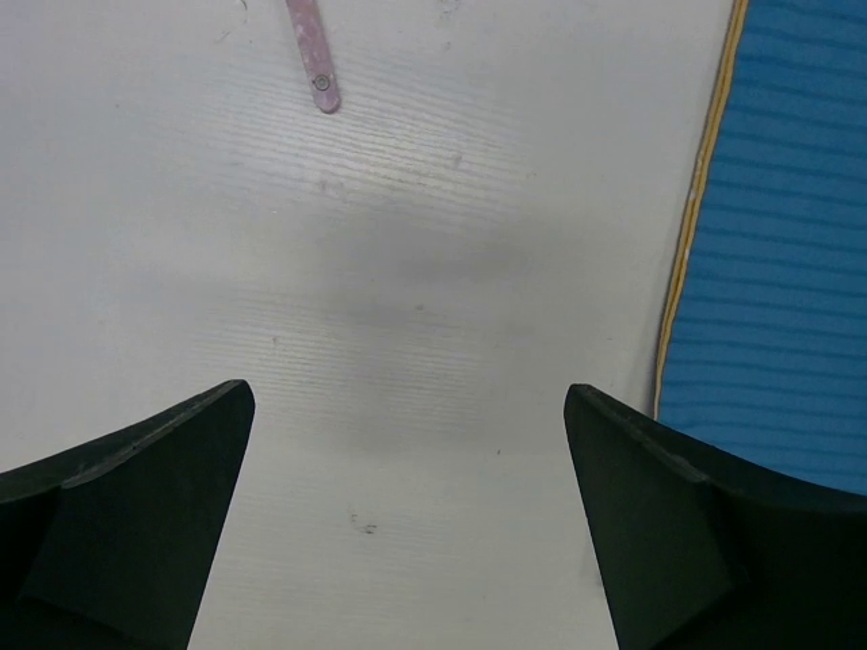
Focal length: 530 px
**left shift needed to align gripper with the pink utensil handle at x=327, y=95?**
Yes

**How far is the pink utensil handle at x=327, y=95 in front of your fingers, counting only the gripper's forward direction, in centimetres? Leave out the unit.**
15.1

